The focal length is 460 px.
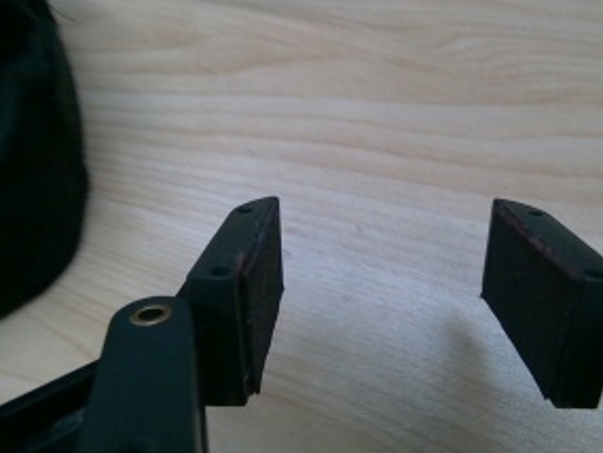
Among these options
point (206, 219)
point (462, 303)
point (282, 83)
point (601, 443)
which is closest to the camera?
point (601, 443)

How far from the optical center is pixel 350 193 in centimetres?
14.7

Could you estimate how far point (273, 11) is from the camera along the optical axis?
20.2 centimetres

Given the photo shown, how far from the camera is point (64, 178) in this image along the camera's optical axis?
5.72 inches

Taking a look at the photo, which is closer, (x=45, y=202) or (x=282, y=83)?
(x=45, y=202)

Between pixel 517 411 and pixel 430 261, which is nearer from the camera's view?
pixel 517 411

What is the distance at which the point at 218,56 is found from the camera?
7.47 inches

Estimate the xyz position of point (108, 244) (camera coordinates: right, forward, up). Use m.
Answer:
(-0.058, 0.147, -0.005)

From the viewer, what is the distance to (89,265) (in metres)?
0.144

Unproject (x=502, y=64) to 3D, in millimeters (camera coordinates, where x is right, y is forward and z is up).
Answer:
(79, 171, 63)

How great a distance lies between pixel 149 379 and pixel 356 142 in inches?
4.65

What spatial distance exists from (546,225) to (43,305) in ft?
0.438

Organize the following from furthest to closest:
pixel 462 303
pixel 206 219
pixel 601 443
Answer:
pixel 206 219
pixel 462 303
pixel 601 443

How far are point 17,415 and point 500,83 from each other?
0.171m

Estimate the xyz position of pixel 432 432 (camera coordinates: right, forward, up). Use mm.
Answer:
(31, 107, -49)

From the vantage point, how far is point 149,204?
0.154 m

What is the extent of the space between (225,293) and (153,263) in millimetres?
77

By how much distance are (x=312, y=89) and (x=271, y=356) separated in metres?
0.101

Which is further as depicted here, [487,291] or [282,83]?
[282,83]

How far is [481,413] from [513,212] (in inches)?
2.01

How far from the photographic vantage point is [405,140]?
156 millimetres

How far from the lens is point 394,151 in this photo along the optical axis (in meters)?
0.155

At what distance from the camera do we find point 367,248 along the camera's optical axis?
136 millimetres
